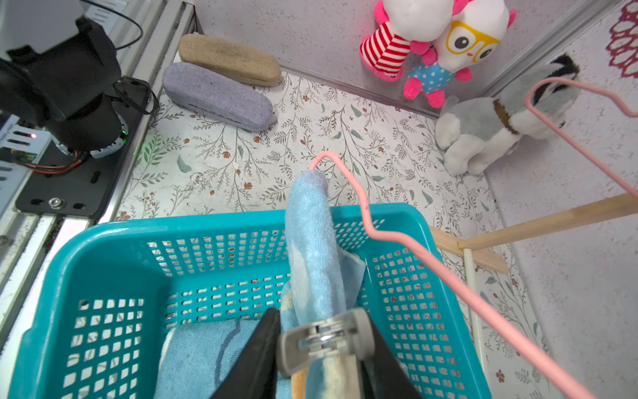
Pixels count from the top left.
Give the depth of the spot at (x=139, y=172) relative to the camera. Give it in inches. Round it.
11 inches
distance from camera to the light blue towel at pixel (x=312, y=242)? Give it in inches. Round it.
6 inches
How far away does the teal basket at pixel (x=207, y=221) sit from the point where this was shot? Give it in inches. Round it.
8 inches
For the spot at (x=275, y=378) and the spot at (x=406, y=360), whose distance to the camera is larger?
the spot at (x=406, y=360)
Let me know the depth of the spot at (x=373, y=68). Give it in inches. Round it.
18 inches
What's the distance to the spot at (x=169, y=219) from the camera position? Give it in inches. Round it.
7 inches
Estimate the camera's range to the spot at (x=360, y=260). Give it in inches. Round it.
13 inches
